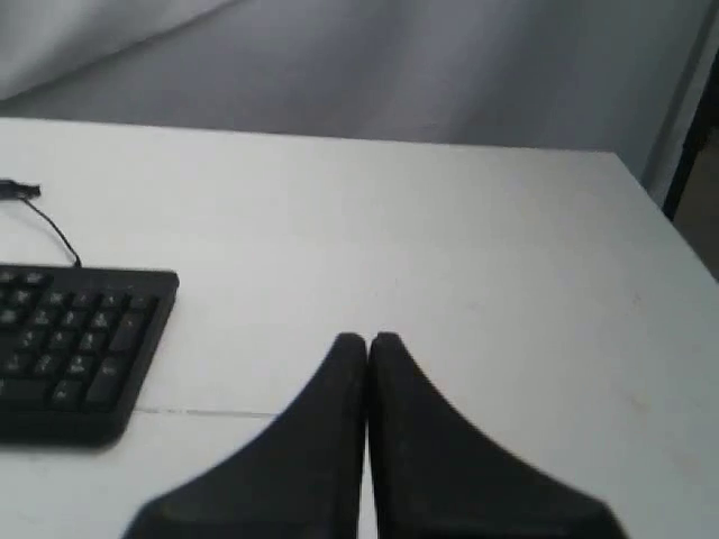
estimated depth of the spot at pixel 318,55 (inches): 35.1
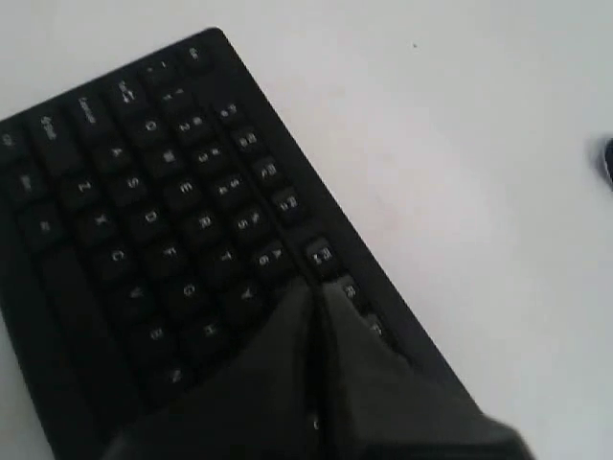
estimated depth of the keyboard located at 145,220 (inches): 8.0
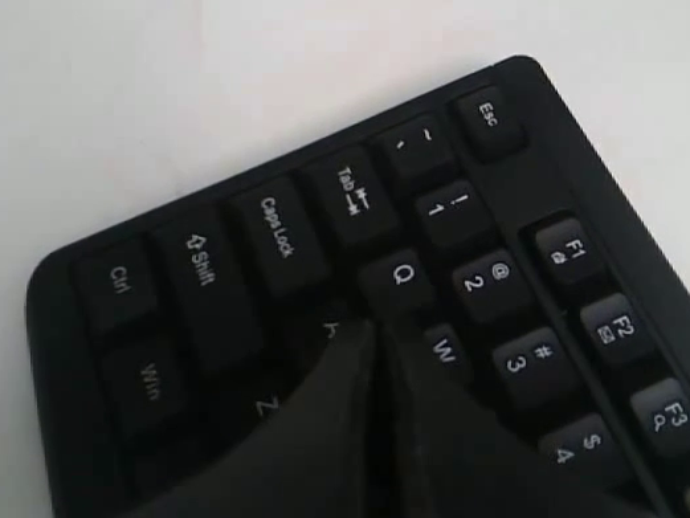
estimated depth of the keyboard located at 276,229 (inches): 6.0
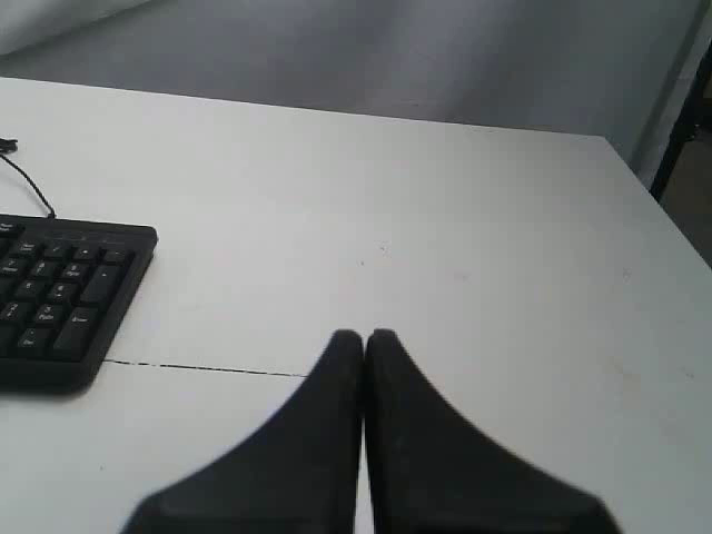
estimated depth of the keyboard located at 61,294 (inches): 13.3
